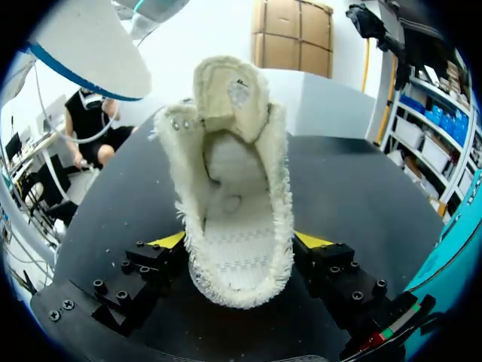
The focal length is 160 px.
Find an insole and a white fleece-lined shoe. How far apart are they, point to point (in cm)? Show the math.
Insole: pixel (238, 226), depth ≈ 11.3 cm
White fleece-lined shoe: pixel (230, 210), depth ≈ 12.4 cm
Gap in the image plane ≈ 1.2 cm
Depth gap = 12.4 - 11.3 = 1.1 cm
Distance = √(gap in the image plane² + depth gap²) = √(1.2² + 1.1²) = 1.6 cm
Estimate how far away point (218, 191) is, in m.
0.14
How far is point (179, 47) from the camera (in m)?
0.98
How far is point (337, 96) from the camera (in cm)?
27.9
